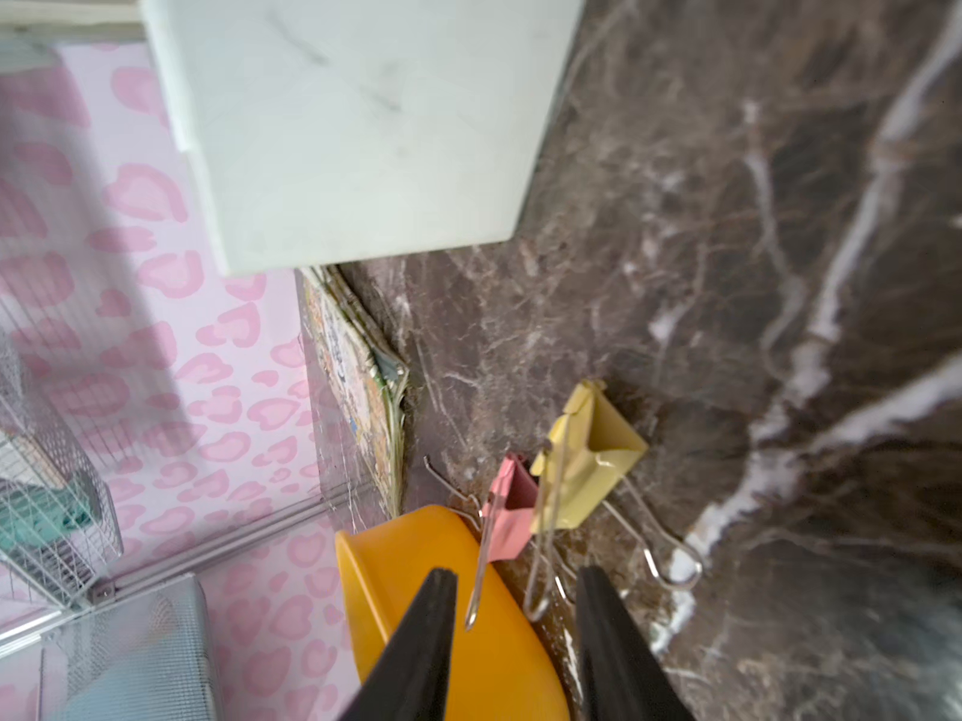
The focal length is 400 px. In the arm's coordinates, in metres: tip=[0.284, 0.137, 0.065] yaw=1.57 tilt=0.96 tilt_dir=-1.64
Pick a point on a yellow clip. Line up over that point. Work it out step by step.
Yellow clip: pixel (607, 446)
Where the gripper would land: (655, 499)
Offset right in the picture ≈ -0.009 m
Offset up in the picture ≈ 0.018 m
Picture right, in the arm's axes = (cos(yaw), sin(yaw)) = (cos(1.57), sin(1.57)) = (0.001, 1.000)
Picture up, in the arm's axes = (-sin(yaw), cos(yaw)) = (-1.000, 0.001)
Move = offset right × picture right + offset up × picture up = -0.009 × (0.001, 1.000) + 0.018 × (-1.000, 0.001) = (-0.018, -0.009) m
New position = tip + move = (0.284, 0.137) + (-0.018, -0.009) = (0.266, 0.128) m
Length of the move = √((-0.018)² + (-0.009)²) = 0.02012 m
Lined up before moving (within 0.02 m)? 0.02012 ≥ 0.02, so no
